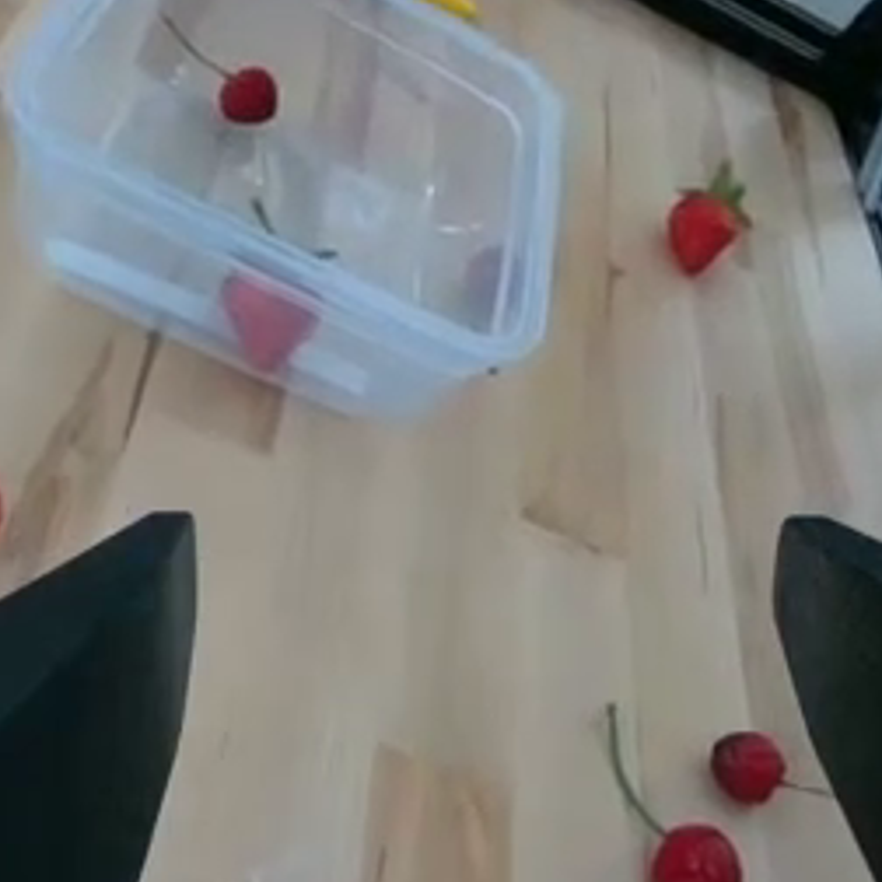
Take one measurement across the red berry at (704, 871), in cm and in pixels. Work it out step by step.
True size ≈ 2.5 cm
Endpoints: (649, 871), (740, 871)
Size in the image = 740 - 649 = 91 px
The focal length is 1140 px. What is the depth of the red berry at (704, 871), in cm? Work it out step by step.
Depth = focal length * true size / size in the image = 1140 * 2.5 / 91 = 31.3 cm
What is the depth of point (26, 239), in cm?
35.9
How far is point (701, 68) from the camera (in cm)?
68.0
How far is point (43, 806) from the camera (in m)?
0.071
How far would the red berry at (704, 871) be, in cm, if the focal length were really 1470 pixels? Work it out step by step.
Depth = focal length * true size / size in the image = 1470 * 2.5 / 91 = 40.4 cm
